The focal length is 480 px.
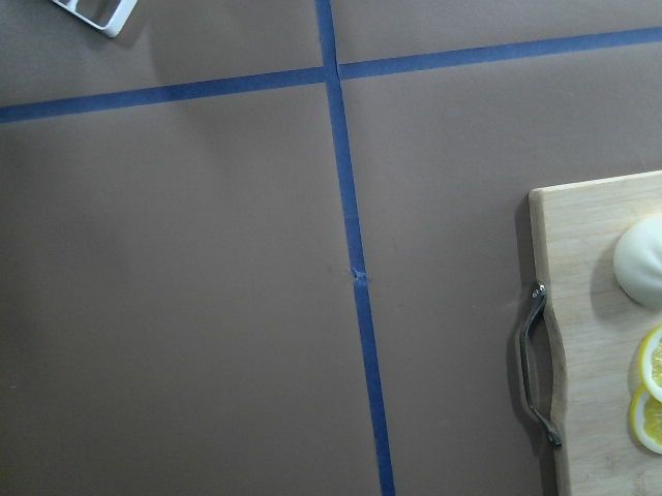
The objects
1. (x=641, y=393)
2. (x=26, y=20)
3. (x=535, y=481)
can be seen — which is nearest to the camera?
(x=26, y=20)

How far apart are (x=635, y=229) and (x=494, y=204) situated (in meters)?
0.09

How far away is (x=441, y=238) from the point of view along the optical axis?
1.068 feet

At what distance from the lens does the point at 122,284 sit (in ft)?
1.03

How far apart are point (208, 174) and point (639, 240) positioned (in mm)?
274

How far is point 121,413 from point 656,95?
1.381 feet

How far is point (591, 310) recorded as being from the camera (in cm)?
31.9

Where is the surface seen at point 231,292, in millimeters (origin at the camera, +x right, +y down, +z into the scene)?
(-67, 28, 320)

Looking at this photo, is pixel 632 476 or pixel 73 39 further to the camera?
pixel 632 476

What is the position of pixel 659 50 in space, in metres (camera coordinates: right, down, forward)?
(0.222, -0.136, 0.323)

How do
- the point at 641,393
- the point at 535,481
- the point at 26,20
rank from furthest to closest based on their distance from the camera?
1. the point at 535,481
2. the point at 641,393
3. the point at 26,20

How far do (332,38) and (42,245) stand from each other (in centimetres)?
22.9

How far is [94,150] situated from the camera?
306 millimetres

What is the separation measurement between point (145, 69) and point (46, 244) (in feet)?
0.42

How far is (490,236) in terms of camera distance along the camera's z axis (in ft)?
1.07

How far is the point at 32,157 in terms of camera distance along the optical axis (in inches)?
11.98

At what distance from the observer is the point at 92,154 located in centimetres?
30.6

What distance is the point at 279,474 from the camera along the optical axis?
0.33m

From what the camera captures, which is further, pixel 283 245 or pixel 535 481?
pixel 535 481

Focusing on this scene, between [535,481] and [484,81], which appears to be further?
[535,481]

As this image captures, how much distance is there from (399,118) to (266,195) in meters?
0.10

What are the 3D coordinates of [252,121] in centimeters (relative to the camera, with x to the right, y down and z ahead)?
(-5.1, -8.4, 31.1)

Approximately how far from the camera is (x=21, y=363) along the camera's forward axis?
315 millimetres
